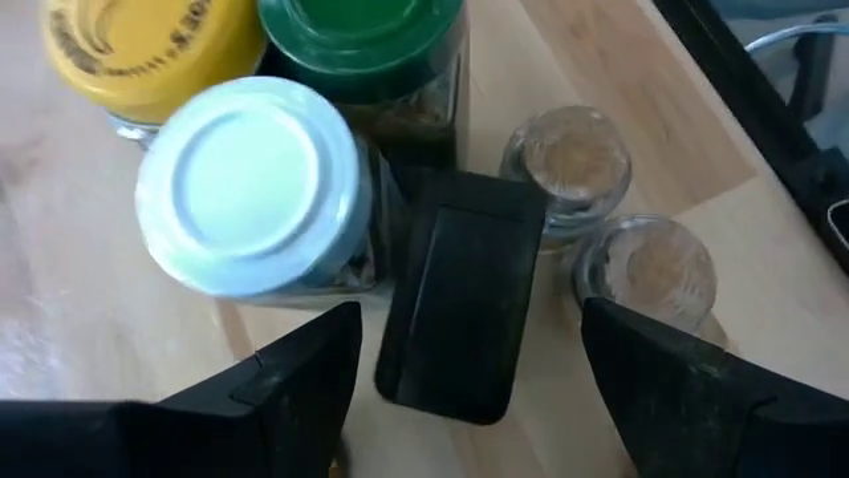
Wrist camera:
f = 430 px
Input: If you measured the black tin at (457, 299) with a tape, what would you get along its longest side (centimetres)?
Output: 5.4 centimetres.
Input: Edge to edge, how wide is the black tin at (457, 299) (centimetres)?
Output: 2.9 centimetres.
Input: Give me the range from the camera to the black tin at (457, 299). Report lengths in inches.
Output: 3.8 inches.
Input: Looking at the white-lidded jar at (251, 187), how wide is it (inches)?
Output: 1.8 inches.
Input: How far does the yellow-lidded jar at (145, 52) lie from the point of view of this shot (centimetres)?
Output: 8.8 centimetres.
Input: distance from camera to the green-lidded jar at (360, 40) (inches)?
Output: 3.4 inches.
